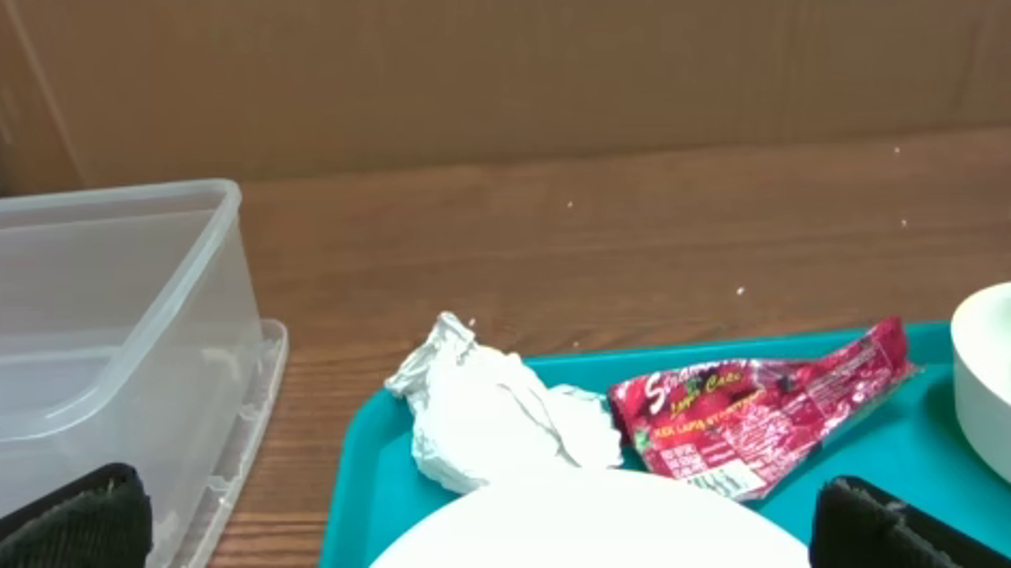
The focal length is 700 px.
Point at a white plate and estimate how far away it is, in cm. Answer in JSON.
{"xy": [617, 543], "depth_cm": 25.6}
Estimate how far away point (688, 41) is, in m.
0.558
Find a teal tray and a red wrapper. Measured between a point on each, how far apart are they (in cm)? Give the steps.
Teal tray: pixel (902, 449), depth ≈ 29.9 cm
Red wrapper: pixel (727, 423), depth ≈ 30.3 cm
Offset across the image ≈ 7.6 cm
Depth offset = 30.3 - 29.9 = 0.4 cm
Straight-line distance = sqrt(offset across the image^2 + depth offset^2) = sqrt(7.6^2 + 0.4^2) = 7.6 cm
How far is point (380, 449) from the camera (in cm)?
32.5
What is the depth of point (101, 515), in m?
0.084
